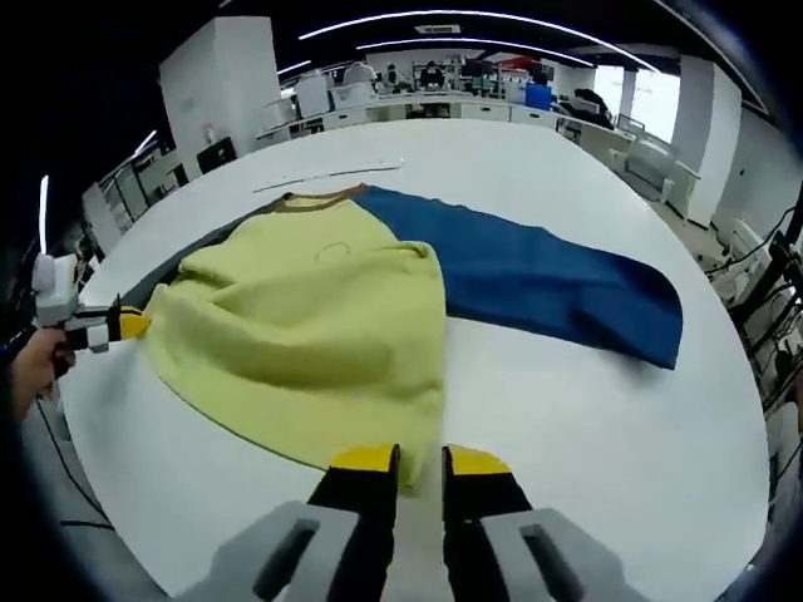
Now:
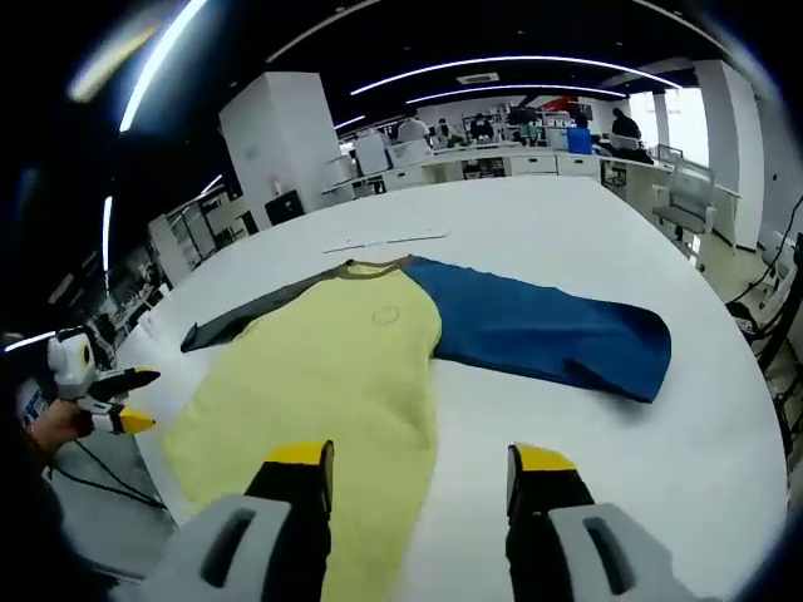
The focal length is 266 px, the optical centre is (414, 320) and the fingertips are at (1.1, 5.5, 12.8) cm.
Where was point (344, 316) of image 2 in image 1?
[280, 258]
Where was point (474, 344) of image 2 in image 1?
[453, 289]
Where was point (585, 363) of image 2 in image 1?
[597, 316]
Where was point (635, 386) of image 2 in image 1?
[651, 348]
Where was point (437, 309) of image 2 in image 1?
[400, 244]
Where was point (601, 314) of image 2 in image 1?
[600, 264]
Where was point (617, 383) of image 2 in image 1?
[633, 342]
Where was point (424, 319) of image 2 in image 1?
[384, 257]
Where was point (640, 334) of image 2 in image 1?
[645, 290]
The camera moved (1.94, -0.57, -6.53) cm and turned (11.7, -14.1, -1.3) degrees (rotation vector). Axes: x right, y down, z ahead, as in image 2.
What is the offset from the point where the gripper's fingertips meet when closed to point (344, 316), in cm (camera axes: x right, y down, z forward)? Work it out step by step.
Same point in image 1: (280, 258)
Lens distortion: too large to triangulate
Depth by eye ≈ 32.0 cm
Right of the camera ≈ -8.7 cm
Down from the camera ≈ -0.5 cm
From the fingertips = (right, down, depth) - fingertips = (-8.7, -0.5, 32.0) - (1.1, 5.5, 12.8) = (-9.8, -6.0, 19.2) cm
Between the fingers? no
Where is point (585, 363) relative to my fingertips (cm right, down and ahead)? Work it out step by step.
Same point in image 1: (597, 316)
Lens distortion: significant, but it mostly cancels in the depth
With the camera's turn undone = (597, 316) rotated by (-11.7, 14.1, 1.3) degrees = (722, 383)
Shift in x = 722 - 585 = 137 px
Pixels from centre = 722 - 414 = 308 px
Depth = (focal length · move right - pixels from centre · move ahead) / shift = (266 · 1.94 - 308 · (-6.53)) / 137 = (516.04 - (-2011.24)) / 137 = 2527.28 / 137 = 18.4 cm
Right of the camera ≈ 14.0 cm
Down from the camera ≈ 3.5 cm
From the fingertips = (right, down, depth) - fingertips = (14.0, 3.5, 18.4) - (1.1, 5.5, 12.8) = (12.9, -2.0, 5.6) cm
Between the fingers? no
